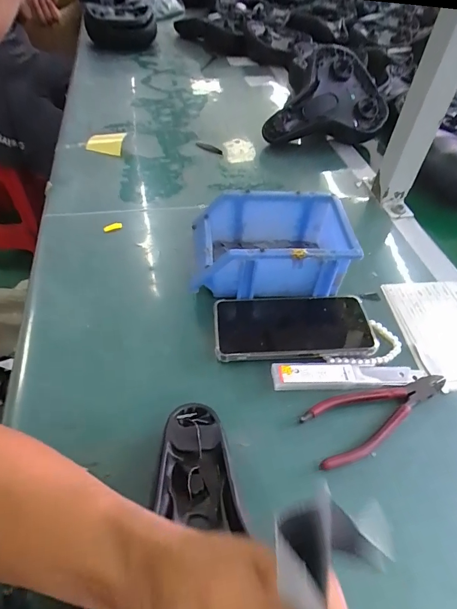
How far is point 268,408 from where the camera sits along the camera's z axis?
1.187 feet

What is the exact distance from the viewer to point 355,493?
31.7 centimetres

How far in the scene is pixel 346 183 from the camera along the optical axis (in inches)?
27.35

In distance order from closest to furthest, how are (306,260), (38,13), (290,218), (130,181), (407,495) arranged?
(407,495), (306,260), (290,218), (130,181), (38,13)

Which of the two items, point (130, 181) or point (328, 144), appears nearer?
point (130, 181)

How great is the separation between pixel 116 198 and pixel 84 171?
0.130 meters

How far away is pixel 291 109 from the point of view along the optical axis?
714 millimetres

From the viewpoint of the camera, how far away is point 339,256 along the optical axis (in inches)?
15.90

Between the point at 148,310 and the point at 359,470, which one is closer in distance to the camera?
the point at 359,470

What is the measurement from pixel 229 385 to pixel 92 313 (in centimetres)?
17.7

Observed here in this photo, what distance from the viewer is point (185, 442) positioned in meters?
0.292

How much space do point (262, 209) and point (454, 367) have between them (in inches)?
11.13

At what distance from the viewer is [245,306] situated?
44.0 centimetres

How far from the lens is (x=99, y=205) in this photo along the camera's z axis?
1.843ft

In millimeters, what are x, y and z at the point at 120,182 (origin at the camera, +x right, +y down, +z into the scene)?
(-173, -197, 620)

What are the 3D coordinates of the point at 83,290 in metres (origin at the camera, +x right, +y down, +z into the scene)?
(-0.171, -0.017, 0.453)

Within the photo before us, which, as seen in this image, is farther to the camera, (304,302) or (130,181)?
(130,181)

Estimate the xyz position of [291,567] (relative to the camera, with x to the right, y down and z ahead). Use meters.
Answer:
(0.020, 0.085, 0.124)

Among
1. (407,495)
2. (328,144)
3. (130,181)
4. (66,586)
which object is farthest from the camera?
(328,144)

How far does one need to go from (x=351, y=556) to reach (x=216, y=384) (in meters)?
0.214

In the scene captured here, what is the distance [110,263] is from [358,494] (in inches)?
14.18

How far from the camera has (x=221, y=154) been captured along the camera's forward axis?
2.389 feet

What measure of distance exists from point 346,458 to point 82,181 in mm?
566
